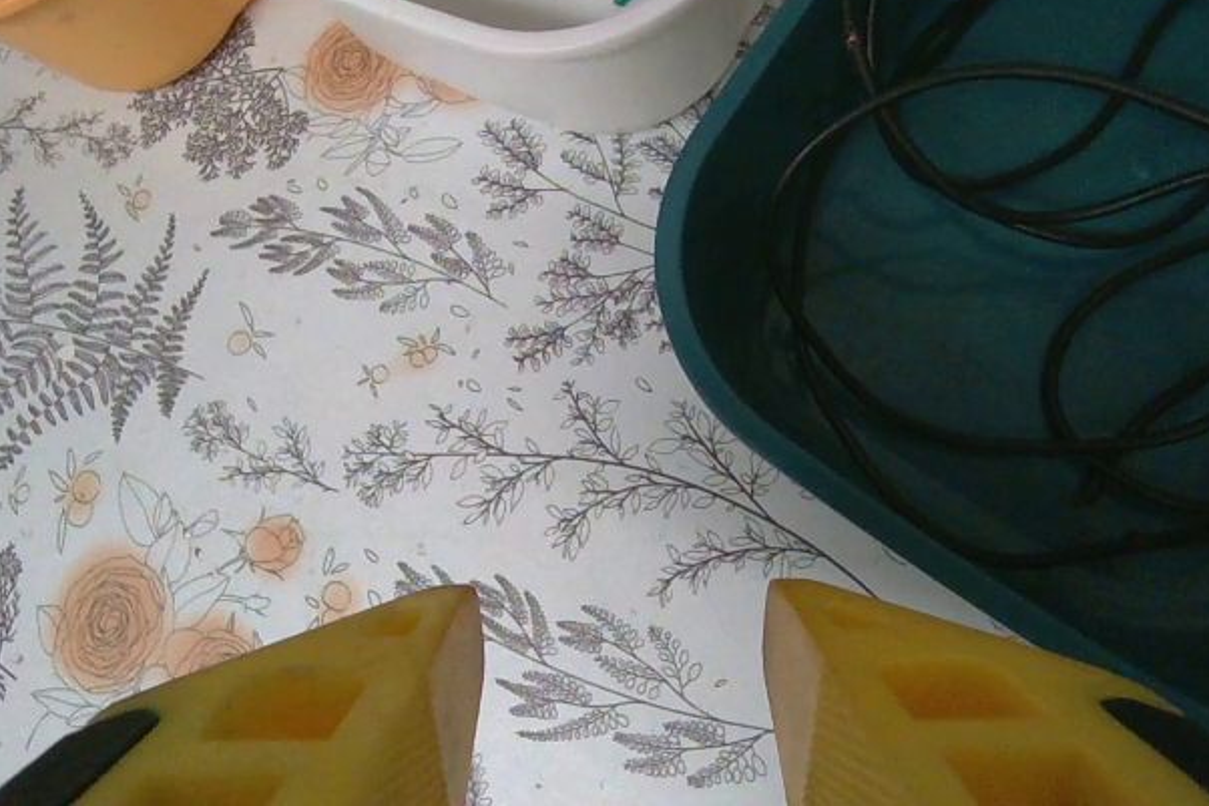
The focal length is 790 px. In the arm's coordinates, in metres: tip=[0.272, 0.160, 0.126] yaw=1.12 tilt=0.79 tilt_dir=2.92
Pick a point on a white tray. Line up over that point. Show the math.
White tray: pixel (571, 43)
Spot straight below the gripper: (719, 602)
Gap right in the image ≈ -0.019 m
Gap up in the image ≈ 0.120 m
Image right, in the arm's axes = (cos(yaw), sin(yaw)) = (cos(1.12), sin(1.12)) = (0.436, 0.900)
Image up, in the arm's axes = (-sin(yaw), cos(yaw)) = (-0.900, 0.436)
Move = gap right · image right + gap up · image up = -0.019 · (0.436, 0.900) + 0.120 · (-0.900, 0.436) = (-0.116, 0.035) m
Target = tip + move = (0.272, 0.160) + (-0.116, 0.035) = (0.156, 0.195) m
Distance to move = √((-0.116)² + 0.035²) = 0.121 m
Lined up before the move (within 0.02 m)? 0.121 ≥ 0.02, so no
